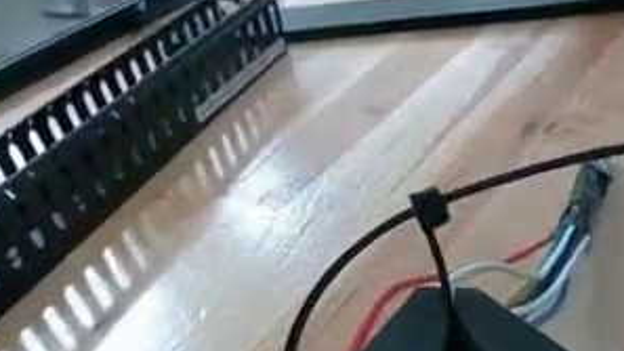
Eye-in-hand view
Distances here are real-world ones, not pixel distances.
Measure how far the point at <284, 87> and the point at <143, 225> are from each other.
Approximately 0.15 m.
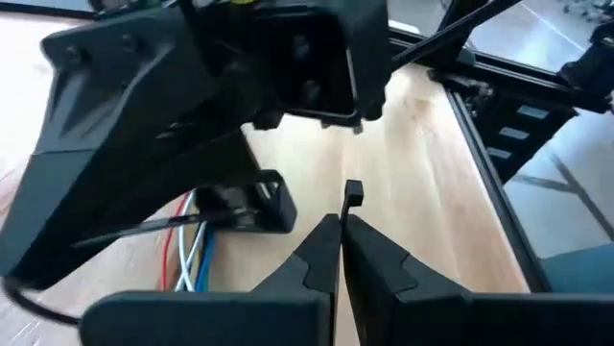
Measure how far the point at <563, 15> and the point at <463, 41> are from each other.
Approximately 4.99 m.
